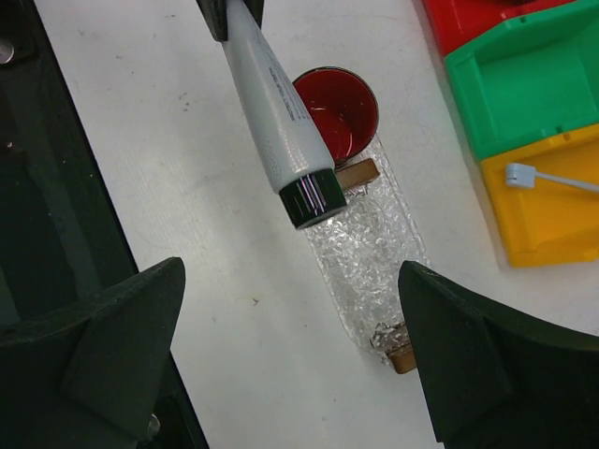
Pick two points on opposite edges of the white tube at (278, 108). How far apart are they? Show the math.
Real size ≈ 2.6 cm
Endpoints: (247, 121), (301, 99)
Size in the image = √((301 - 247)² + (121 - 99)²) = 58 px
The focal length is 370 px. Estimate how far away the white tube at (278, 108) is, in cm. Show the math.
Depth = focal length · real size / size in the image = 370 · 2.6 / 58 = 16.6 cm
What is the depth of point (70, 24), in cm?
42.3
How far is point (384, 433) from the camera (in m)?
0.399
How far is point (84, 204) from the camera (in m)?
0.409
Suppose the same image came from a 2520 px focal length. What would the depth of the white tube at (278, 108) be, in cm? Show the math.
Depth = focal length · real size / size in the image = 2520 · 2.6 / 58 = 113.0 cm
